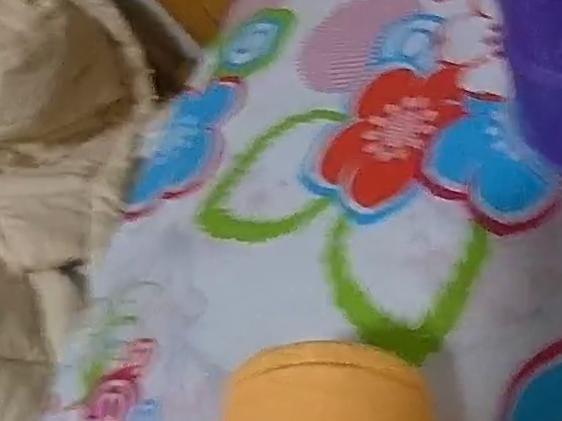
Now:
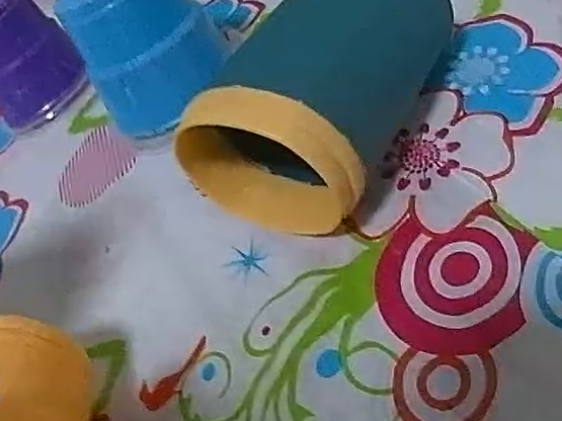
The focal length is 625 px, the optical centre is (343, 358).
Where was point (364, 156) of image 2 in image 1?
out of view
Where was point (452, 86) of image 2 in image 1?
out of view
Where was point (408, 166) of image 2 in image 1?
out of view
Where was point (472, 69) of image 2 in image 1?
out of view
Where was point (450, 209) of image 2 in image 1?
out of view
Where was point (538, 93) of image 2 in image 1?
out of view
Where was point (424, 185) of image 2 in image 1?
out of view
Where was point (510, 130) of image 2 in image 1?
out of view
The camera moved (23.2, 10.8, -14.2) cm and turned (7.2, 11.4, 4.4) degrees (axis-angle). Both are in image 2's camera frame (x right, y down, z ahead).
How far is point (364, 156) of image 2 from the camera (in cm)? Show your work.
Match in image 1: out of view, so can't triangulate
Depth by eye: about 18.6 cm
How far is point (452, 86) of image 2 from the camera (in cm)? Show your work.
Match in image 1: out of view, so can't triangulate
Depth by eye: about 22.7 cm
